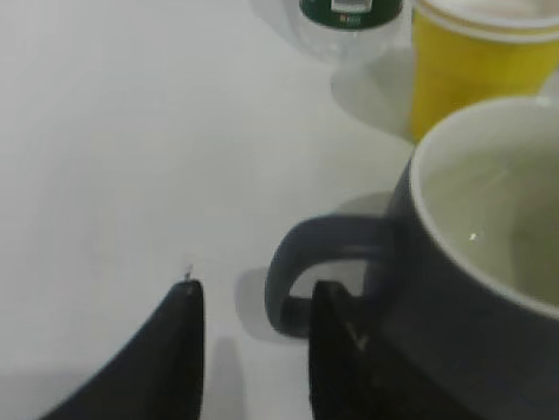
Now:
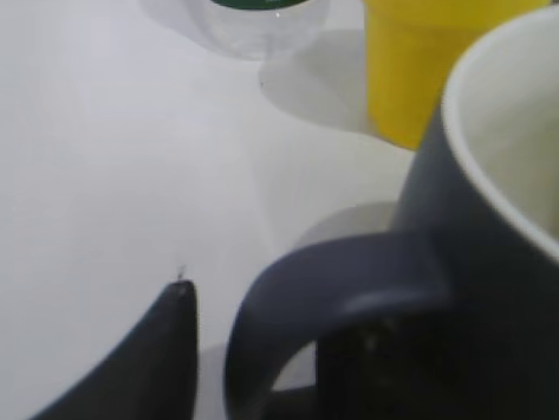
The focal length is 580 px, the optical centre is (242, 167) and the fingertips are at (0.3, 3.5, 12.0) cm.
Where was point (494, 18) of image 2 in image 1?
[504, 81]
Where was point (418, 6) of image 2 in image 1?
[450, 63]
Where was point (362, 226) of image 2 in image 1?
[369, 209]
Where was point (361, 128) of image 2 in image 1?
[401, 133]
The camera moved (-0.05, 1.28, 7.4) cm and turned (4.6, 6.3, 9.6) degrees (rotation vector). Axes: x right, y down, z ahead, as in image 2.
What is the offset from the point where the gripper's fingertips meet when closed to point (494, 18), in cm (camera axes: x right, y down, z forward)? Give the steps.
Same point in image 1: (504, 81)
Lens distortion: small
Corrected for the turn = (504, 81) rotated by (-4.6, -6.3, -9.6) degrees = (415, 95)
Parallax in x = 415 - 494 = -79 px
Pixels from centre = 415 - 242 = 173 px
Depth = (focal length * move right - pixels from centre * move ahead) / parallax = (580 * (-0.05) - 173 * 7.4) / (-79) = (-29 - 1280.2) / (-79) = -1309.2 / (-79) = 16.6 cm
Right of the camera = (x - centre x) * depth / focal length = (494 - 242) * 16.6 / 580 = 7.2 cm
Down from the camera = (y - centre y) * depth / focal length = (18 - 167) * 16.6 / 580 = -4.3 cm
Offset = (right, down, depth) - fingertips = (7.2, -4.3, 16.6) - (0.3, 3.5, 12.0) = (6.9, -7.8, 4.6) cm
Between the fingers? no
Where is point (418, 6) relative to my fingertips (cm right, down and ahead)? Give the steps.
Same point in image 1: (450, 63)
Lens distortion: small
Corrected for the turn = (450, 63) rotated by (-4.6, -6.3, -9.6) degrees = (363, 86)
Parallax in y = 86 - 6 = 80 px
Pixels from centre = 86 - 167 = -81 px
Depth = (focal length * move down - pixels from centre * move ahead) / parallax = (580 * 1.28 - (-81) * 7.4) / 80 = (742.4 - (-599.4)) / 80 = 1341.8 / 80 = 16.8 cm
Right of the camera = (x - centre x) * depth / focal length = (418 - 242) * 16.8 / 580 = 5.1 cm
Down from the camera = (y - centre y) * depth / focal length = (6 - 167) * 16.8 / 580 = -4.7 cm
Offset = (right, down, depth) - fingertips = (5.1, -4.7, 16.8) - (0.3, 3.5, 12.0) = (4.8, -8.2, 4.8) cm
Between the fingers? no
